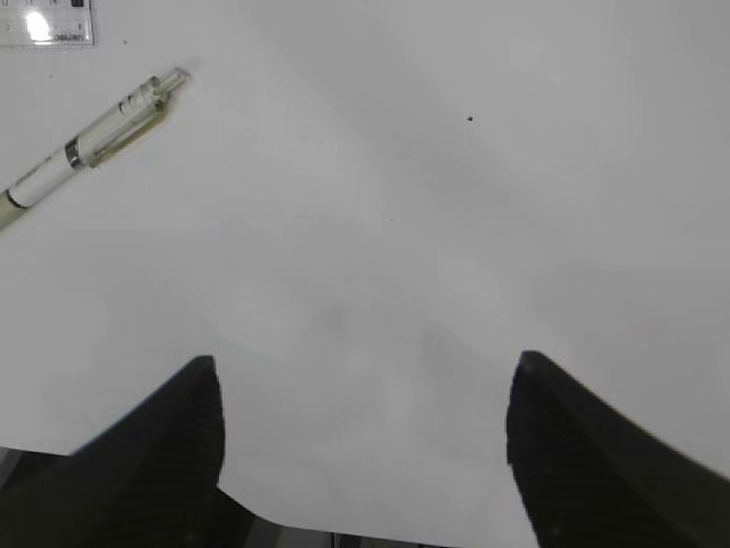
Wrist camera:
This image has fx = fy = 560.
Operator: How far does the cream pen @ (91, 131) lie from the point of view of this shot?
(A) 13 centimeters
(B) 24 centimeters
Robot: (B) 24 centimeters
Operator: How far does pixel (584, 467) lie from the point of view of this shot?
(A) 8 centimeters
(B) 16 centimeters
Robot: (A) 8 centimeters
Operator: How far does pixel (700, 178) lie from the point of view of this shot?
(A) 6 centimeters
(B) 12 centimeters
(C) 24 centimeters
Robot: (C) 24 centimeters
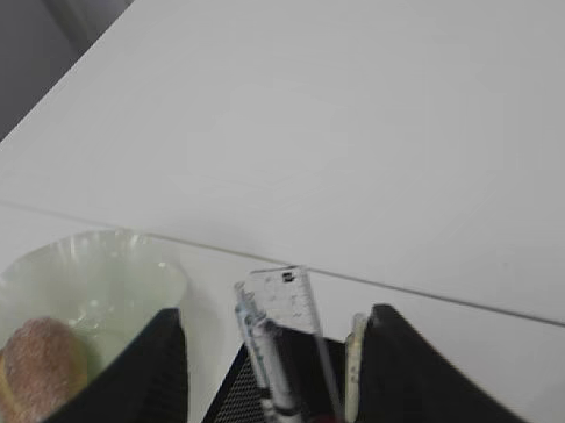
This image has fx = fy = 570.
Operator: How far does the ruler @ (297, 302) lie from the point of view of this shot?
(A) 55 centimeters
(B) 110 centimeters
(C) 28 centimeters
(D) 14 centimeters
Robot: (C) 28 centimeters
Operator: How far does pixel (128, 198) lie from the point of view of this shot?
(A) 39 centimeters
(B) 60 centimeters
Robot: (B) 60 centimeters
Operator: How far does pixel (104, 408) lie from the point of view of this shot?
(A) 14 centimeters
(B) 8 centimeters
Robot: (B) 8 centimeters
